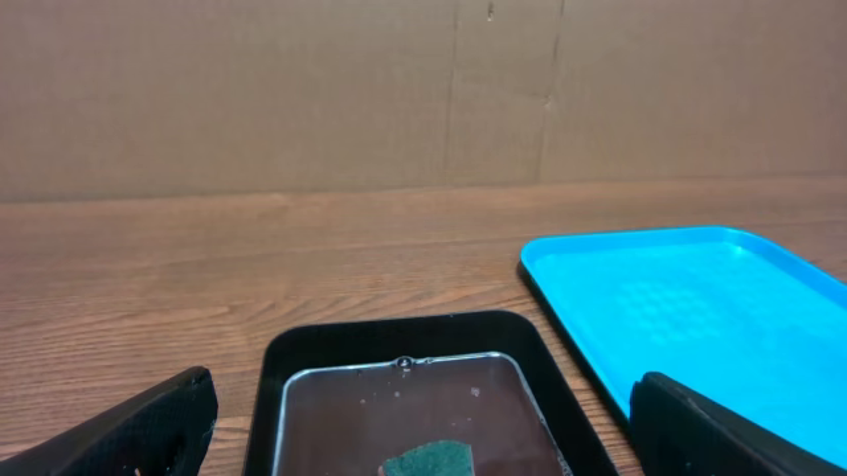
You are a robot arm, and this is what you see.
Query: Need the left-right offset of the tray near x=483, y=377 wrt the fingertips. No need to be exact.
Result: 4 cm right
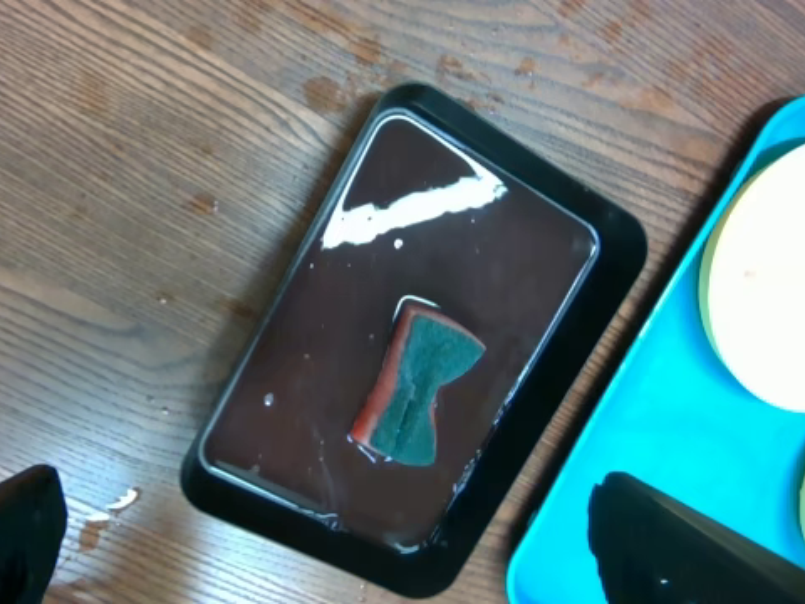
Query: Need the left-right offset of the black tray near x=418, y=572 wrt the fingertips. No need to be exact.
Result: 6 cm right
